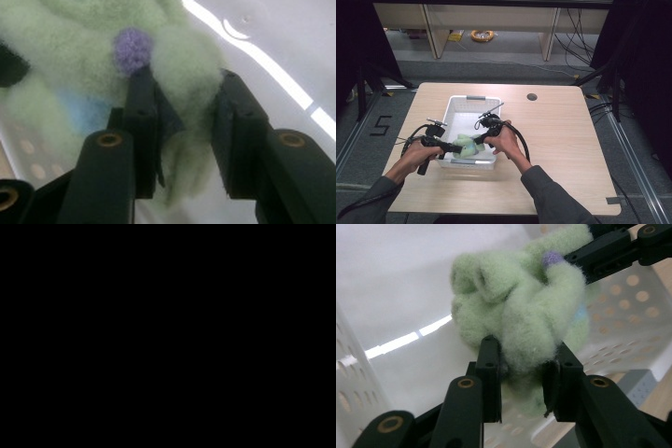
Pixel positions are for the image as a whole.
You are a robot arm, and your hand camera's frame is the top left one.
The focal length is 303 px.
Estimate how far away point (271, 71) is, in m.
0.17
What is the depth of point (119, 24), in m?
0.10
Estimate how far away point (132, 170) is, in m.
0.06
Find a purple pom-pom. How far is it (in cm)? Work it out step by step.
Location: (134, 49)
Edges: (117, 65), (147, 35)
Span in pixels = √((147 - 117)² + (65 - 35)²) = 42 px
True span ≈ 1.3 cm
Distance = focal length × true span / span in pixels = 303 × 1.3 / 42 = 9.4 cm
